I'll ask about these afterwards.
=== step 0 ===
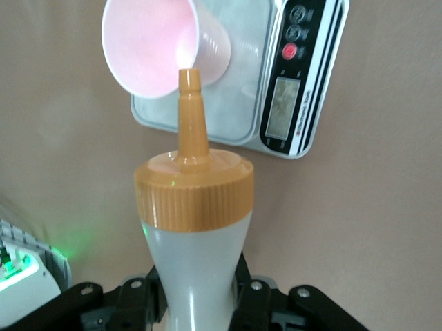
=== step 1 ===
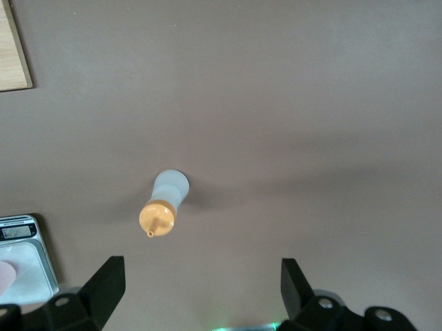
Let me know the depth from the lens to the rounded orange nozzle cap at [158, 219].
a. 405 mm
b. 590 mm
a.
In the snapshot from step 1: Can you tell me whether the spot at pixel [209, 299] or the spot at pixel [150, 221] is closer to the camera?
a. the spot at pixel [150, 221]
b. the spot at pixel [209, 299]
a.
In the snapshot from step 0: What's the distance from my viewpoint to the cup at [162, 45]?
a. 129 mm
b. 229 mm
b.
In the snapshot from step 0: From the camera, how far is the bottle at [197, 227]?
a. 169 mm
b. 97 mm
b.
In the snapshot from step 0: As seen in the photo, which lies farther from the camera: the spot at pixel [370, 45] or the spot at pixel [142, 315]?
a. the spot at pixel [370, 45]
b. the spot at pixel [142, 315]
a.
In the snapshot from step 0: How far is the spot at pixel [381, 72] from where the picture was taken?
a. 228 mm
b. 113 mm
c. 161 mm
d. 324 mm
a.
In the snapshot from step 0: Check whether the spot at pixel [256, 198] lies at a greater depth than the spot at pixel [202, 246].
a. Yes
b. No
a.
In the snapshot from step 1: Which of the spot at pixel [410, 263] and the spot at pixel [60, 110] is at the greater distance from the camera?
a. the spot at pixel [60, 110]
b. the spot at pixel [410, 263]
b.
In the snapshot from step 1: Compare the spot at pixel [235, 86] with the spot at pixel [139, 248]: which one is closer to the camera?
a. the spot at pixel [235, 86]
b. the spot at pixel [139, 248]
a.
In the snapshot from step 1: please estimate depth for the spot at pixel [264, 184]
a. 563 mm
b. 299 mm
a.
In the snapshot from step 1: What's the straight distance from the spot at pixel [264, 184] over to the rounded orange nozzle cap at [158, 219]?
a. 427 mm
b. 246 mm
b.
